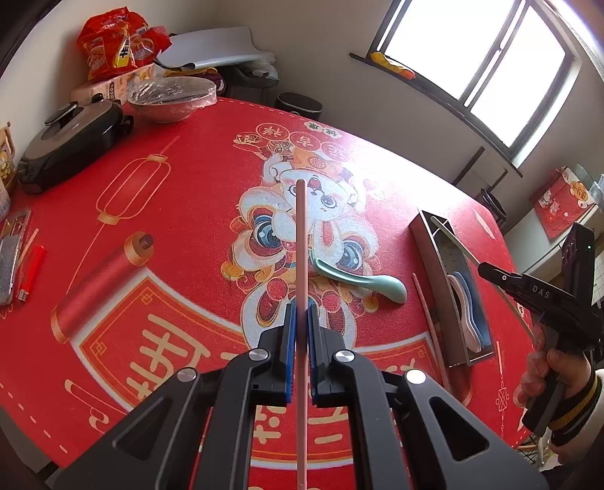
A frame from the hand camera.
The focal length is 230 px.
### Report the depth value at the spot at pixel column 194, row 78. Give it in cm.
39.6

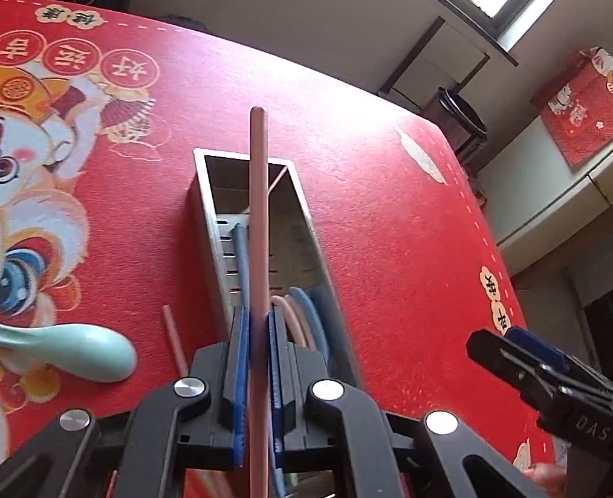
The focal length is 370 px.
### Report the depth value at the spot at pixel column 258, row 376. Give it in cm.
11.2

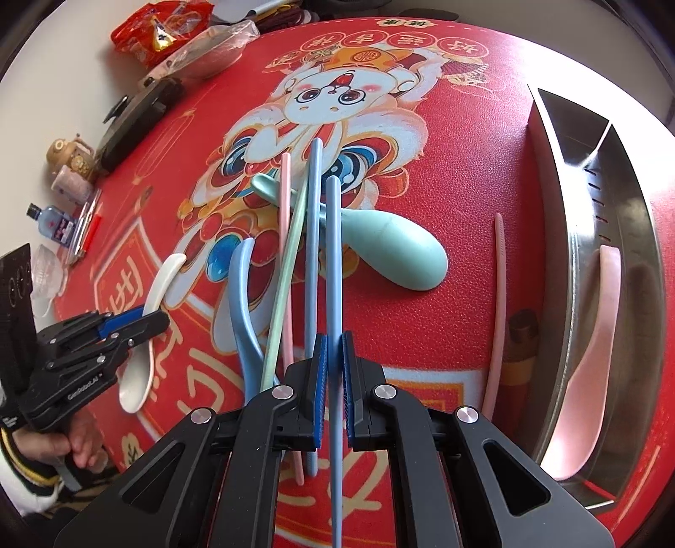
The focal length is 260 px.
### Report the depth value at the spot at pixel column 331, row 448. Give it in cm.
11.2

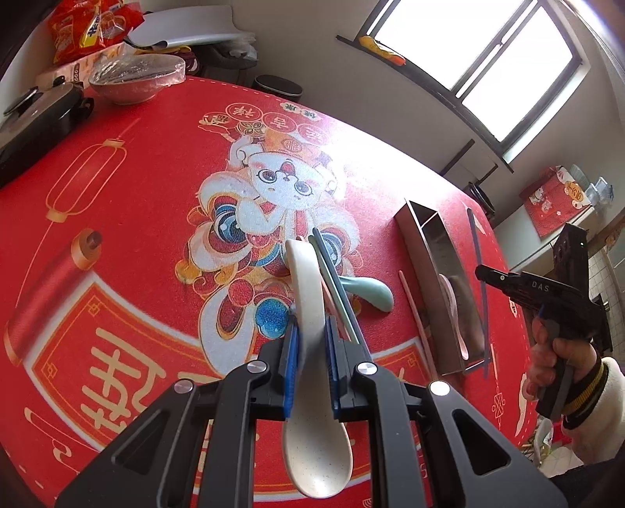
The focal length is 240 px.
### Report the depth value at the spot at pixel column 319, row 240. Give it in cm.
26.3

